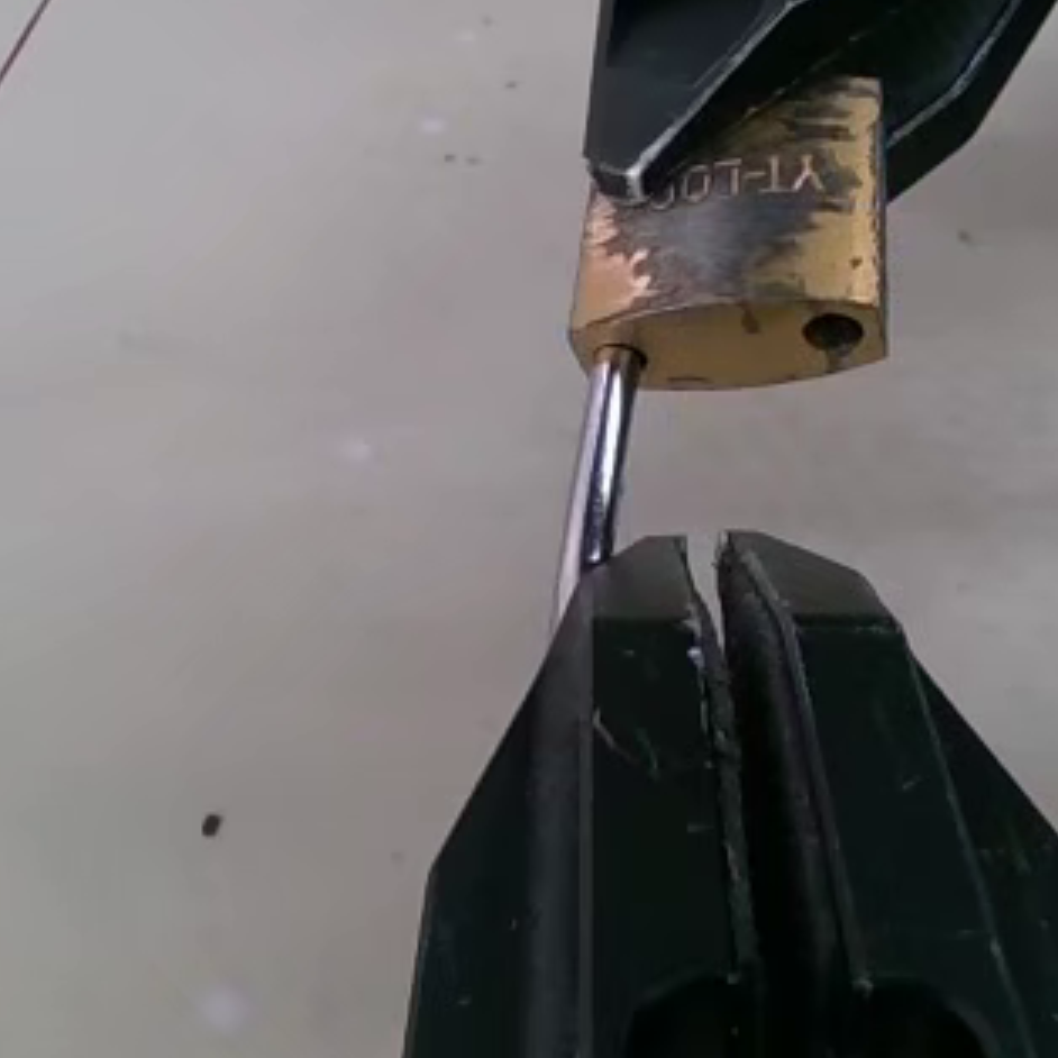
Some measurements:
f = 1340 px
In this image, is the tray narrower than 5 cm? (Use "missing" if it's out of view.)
missing
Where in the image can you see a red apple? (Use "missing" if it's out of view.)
missing
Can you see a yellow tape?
No
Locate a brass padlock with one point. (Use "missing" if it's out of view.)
(739, 271)
